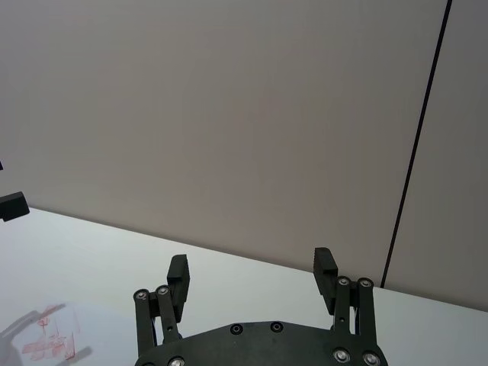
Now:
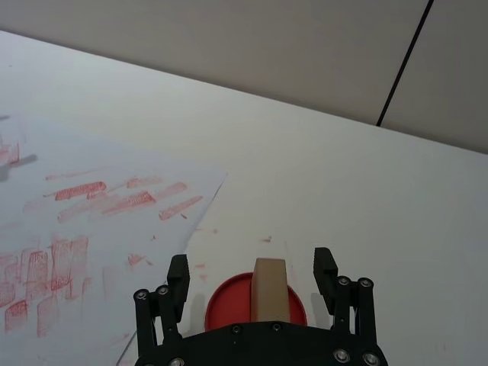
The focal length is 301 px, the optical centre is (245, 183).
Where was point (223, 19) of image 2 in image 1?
[240, 205]
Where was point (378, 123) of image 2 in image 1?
[382, 285]
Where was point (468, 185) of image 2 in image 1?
[476, 349]
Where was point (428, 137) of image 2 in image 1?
[426, 295]
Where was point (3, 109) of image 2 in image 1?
[52, 297]
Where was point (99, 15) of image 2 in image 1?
[135, 200]
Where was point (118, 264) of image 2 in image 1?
out of view
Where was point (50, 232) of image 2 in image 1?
out of view
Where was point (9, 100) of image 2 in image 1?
[57, 286]
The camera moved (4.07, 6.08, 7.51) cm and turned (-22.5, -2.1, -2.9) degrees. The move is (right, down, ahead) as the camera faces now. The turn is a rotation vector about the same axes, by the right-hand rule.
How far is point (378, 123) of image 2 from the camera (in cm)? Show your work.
Same point in image 1: (382, 285)
Lens distortion: small
With the camera's turn undone = (382, 285) rotated by (22.5, 2.1, 2.9) degrees = (385, 171)
Shift in y = 171 - 123 = 48 px
Pixels from centre = 171 - 183 = -12 px
Depth = (focal length * move down - pixels from centre * move ahead) / shift = (301 * 6.08 - (-12) * 7.51) / 48 = (1830.08 - (-90.12)) / 48 = 1920.2 / 48 = 40.0 cm
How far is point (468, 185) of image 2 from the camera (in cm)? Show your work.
Same point in image 1: (476, 349)
Lens distortion: small
With the camera's turn undone = (476, 349) rotated by (22.5, 2.1, 2.9) degrees = (458, 229)
Shift in y = 229 - 185 = 44 px
Pixels from centre = 229 - 183 = 46 px
Depth = (focal length * move down - pixels from centre * move ahead) / shift = (301 * 6.08 - 46 * 7.51) / 44 = (1830.08 - 345.46) / 44 = 1484.62 / 44 = 33.7 cm
